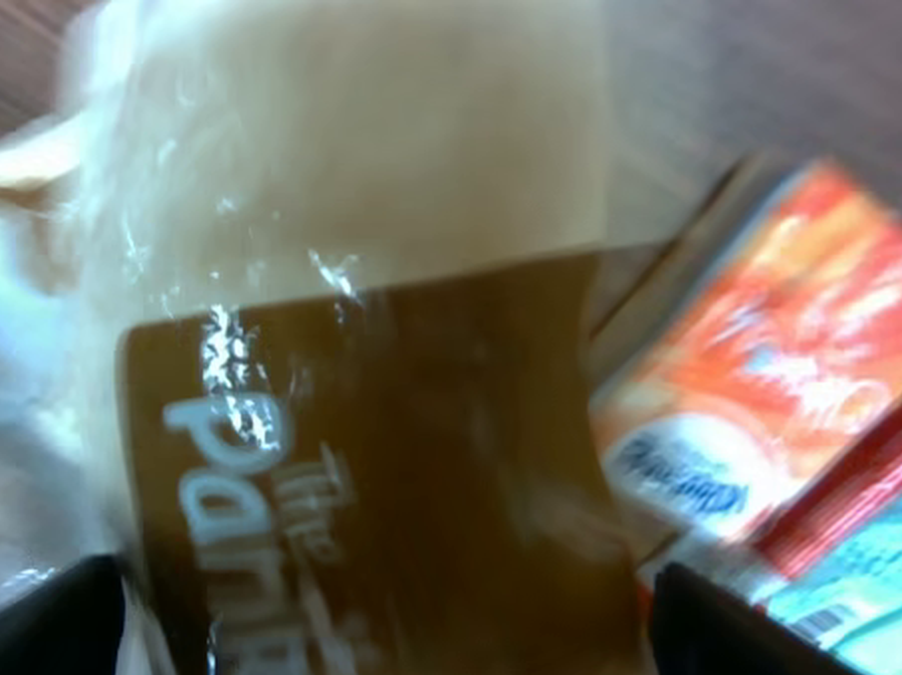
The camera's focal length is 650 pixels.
- Is the orange box @ [833, 307] positioned to the left or right of the gripper in this frame?
- Right.
- How much farther forward along the gripper's pointing direction is the orange box @ [833, 307] than the fingertips?
- 2.0 inches.
- Up or down relative to the camera picture to get the arm pointing at the orange box @ [833, 307]?
- Up.
